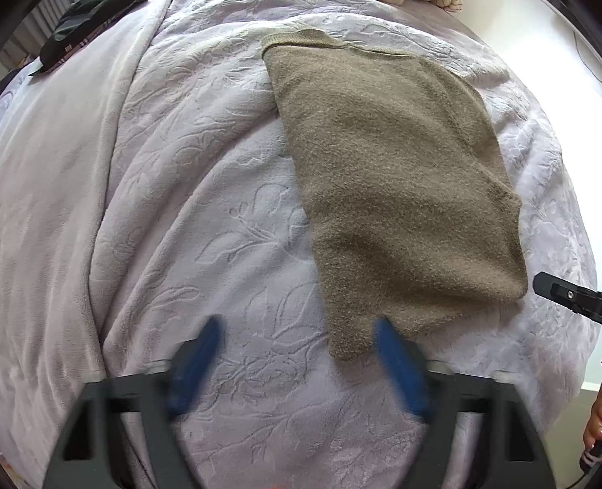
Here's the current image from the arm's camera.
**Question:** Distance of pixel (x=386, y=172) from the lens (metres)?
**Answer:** 0.188 meters

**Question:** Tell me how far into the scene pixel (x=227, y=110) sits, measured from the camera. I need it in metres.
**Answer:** 0.196 meters

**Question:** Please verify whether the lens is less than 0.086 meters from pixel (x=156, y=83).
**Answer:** no

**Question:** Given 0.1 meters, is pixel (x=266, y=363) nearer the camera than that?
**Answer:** no

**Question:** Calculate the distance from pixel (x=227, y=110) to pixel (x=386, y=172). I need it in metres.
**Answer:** 0.155 meters

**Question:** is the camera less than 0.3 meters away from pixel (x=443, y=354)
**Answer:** yes

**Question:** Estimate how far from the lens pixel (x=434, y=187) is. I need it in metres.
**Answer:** 0.193 meters

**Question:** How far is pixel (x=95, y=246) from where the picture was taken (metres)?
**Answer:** 0.163 meters

